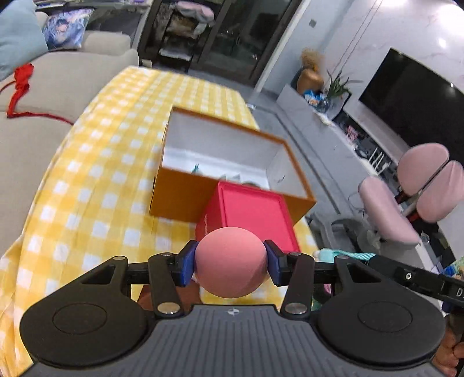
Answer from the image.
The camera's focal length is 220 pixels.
Suppose the yellow checked cloth at (89, 215) gets flicked horizontally so it leaves the picture as soon as possible. Does it go left or right? Left
Suppose a robot must pull the yellow checked cloth at (89, 215), not push it, so it ends up further off-centre in the image. Which side of the yellow checked cloth at (89, 215) should the gripper hold, right or left? Left
